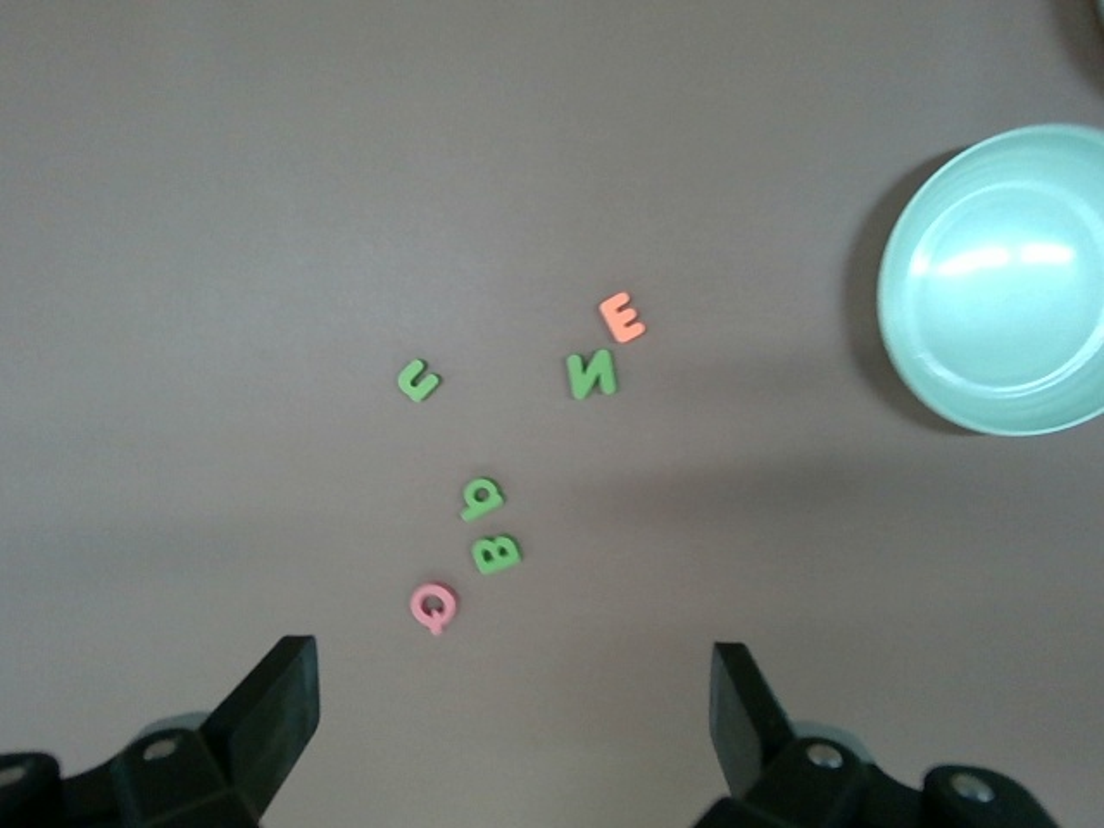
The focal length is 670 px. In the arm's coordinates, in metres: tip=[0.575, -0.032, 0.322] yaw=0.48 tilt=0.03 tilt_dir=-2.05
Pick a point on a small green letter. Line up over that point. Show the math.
Small green letter: pixel (583, 375)
Going straight down, the gripper lands at: (554, 460)
Gap right in the image: about 0.022 m
Gap up in the image: about 0.062 m
Image right, in the arm's axes = (cos(yaw), sin(yaw)) = (cos(0.48), sin(0.48)) = (0.887, 0.462)
Image up, in the arm's axes = (-sin(yaw), cos(yaw)) = (-0.462, 0.887)
Move = gap right * image right + gap up * image up = 0.022 * (0.887, 0.462) + 0.062 * (-0.462, 0.887) = (-0.009, 0.065) m
Goal = tip + move = (0.575, -0.032) + (-0.009, 0.065) = (0.566, 0.033) m
Length of the move = sqrt((-0.009)^2 + 0.065^2) = 0.066 m
Lined up already (within 0.02 m)? 0.066 >= 0.02, so no
